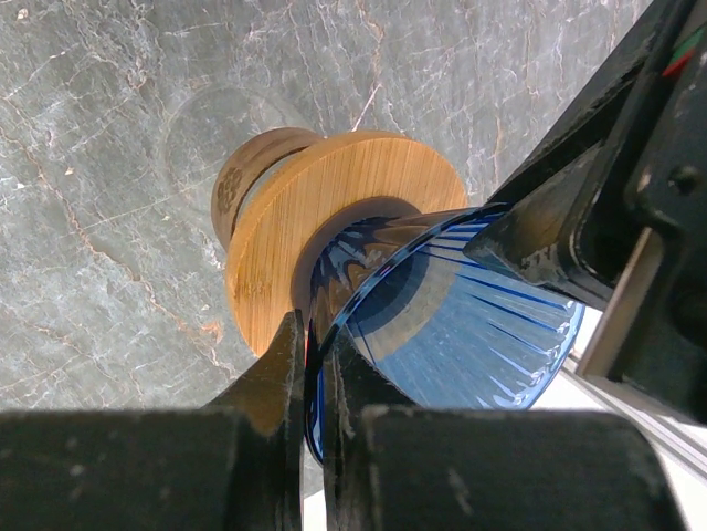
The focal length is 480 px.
camera depth of point (359, 324) (cm) ... 18.9
far object point (446, 346) vs point (500, 195) ... point (446, 346)
farther target (point (394, 201), point (524, 66)) ... point (524, 66)
point (693, 433) camera distance (cm) ... 56.0
point (394, 201)–point (359, 324) distance (cm) ... 5.1
camera range to point (447, 90) (cm) ... 34.2
